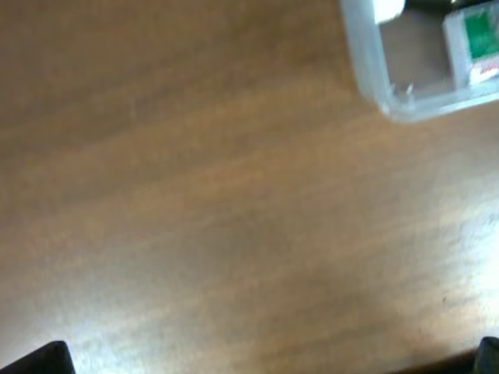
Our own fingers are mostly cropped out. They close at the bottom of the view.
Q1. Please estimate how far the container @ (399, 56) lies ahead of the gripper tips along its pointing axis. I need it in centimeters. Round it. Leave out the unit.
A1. 29

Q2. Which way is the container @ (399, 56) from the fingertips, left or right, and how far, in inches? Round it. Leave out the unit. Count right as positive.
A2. 4

